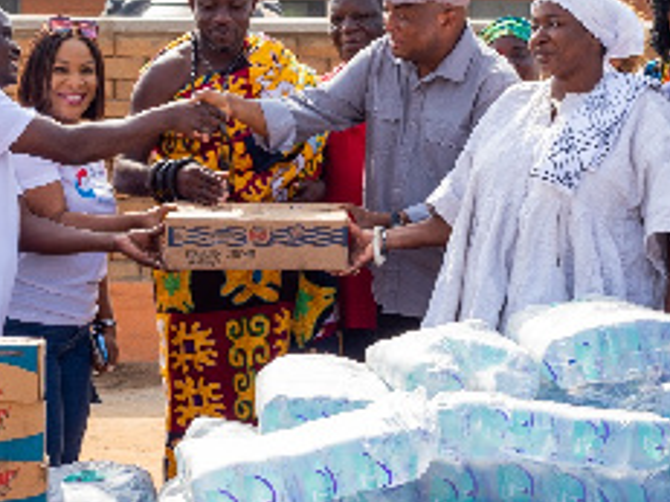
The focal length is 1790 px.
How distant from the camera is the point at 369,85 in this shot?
606cm

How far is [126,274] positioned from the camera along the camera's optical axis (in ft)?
36.9

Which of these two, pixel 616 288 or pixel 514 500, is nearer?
pixel 514 500

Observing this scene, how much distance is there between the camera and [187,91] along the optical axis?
6.19m

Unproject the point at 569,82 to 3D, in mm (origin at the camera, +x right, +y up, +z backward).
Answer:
(672, 481, -5095)

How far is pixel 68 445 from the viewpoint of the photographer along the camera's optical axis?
19.2 ft

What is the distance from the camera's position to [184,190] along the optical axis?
19.2 ft

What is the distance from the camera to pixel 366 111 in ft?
20.0

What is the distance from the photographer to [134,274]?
1124 centimetres

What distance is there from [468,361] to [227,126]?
1.79 meters

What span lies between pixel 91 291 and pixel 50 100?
28.1 inches

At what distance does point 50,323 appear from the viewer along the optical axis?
5.77 m

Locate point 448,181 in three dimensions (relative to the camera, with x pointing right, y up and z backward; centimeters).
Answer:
(35, 21, -549)

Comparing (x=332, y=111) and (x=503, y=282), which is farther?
(x=332, y=111)

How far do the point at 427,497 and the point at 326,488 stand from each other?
313mm

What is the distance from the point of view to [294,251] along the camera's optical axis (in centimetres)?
512

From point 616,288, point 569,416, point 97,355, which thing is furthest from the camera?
point 97,355

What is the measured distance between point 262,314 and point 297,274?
0.19m

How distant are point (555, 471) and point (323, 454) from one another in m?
0.56

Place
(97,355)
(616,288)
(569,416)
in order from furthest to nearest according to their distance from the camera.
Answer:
1. (97,355)
2. (616,288)
3. (569,416)

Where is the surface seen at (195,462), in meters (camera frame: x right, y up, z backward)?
(-0.32, -0.49, -4.12)

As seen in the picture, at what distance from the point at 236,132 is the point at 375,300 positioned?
752mm

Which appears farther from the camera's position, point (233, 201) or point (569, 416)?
point (233, 201)
